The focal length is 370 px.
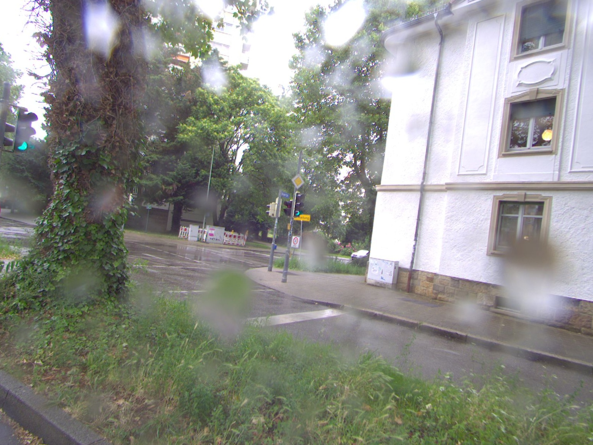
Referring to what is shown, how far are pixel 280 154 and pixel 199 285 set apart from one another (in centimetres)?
2823

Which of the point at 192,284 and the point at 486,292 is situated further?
the point at 486,292

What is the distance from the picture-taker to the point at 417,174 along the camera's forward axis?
14.0 metres

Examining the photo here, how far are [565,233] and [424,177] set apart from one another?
471cm

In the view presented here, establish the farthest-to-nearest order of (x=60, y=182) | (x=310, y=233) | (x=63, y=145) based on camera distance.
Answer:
(x=310, y=233), (x=60, y=182), (x=63, y=145)

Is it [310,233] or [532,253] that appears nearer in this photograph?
[532,253]

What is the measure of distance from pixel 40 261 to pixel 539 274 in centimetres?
1368

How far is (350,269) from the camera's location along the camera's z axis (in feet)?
67.9

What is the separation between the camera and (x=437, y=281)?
493 inches

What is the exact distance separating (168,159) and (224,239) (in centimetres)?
882

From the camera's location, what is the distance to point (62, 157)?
32.4 metres

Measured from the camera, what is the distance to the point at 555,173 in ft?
34.5

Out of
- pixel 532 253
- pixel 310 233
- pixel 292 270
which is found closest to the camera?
pixel 532 253

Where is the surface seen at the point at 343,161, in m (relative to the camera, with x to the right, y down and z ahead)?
(2.82, -3.50, 22.17)

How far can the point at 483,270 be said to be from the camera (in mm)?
11595

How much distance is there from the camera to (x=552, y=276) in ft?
33.8

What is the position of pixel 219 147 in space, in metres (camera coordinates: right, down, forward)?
(-8.13, -7.65, 38.80)

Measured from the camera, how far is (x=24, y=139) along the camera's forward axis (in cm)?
692

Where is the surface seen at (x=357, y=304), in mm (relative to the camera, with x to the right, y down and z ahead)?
(1637, 2114, 9761)

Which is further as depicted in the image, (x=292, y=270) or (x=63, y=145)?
(x=63, y=145)

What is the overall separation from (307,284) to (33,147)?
8814 mm

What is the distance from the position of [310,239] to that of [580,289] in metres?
45.2

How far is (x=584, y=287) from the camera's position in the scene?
9.78 metres
